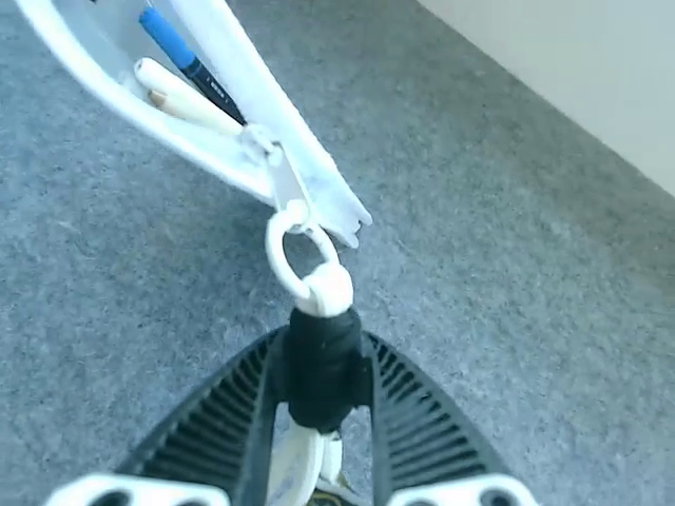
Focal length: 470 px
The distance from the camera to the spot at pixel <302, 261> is 11.4 inches.
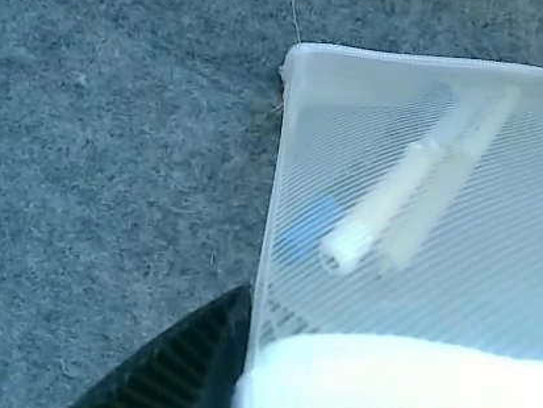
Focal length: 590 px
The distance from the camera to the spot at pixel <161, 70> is 10.6 inches.
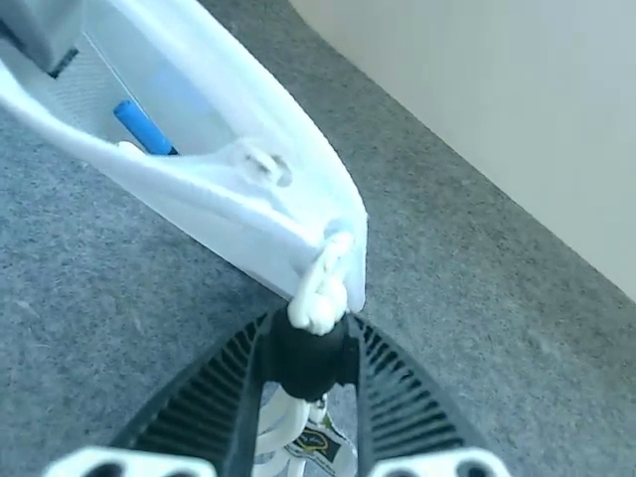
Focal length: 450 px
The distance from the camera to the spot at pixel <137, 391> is 8.9 inches.
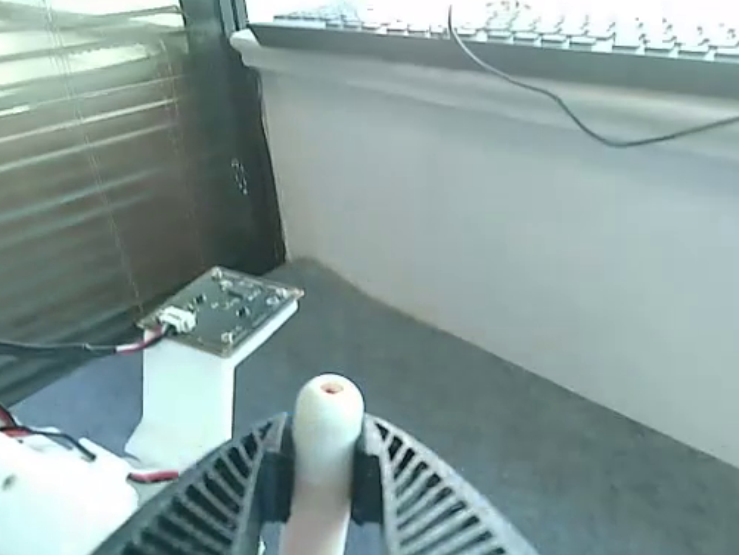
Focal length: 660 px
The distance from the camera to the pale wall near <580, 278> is 20.8 inches.
